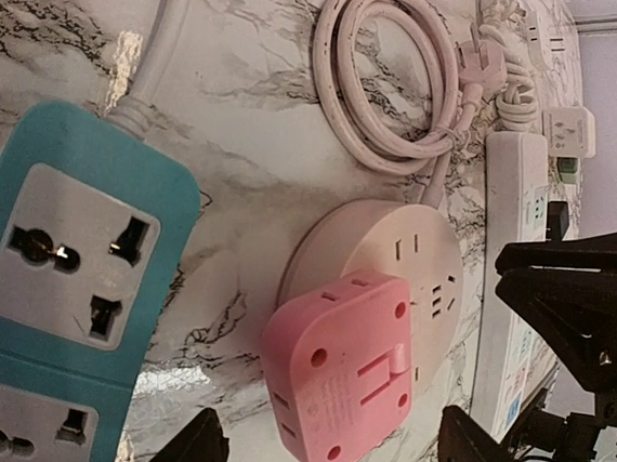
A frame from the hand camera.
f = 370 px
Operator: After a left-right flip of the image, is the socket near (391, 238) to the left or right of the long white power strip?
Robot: right
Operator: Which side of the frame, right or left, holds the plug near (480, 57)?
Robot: right
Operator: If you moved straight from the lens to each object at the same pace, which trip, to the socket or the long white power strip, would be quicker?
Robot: the socket
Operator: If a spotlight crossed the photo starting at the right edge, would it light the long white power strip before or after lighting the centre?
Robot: before
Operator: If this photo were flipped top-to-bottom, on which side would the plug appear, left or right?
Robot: right
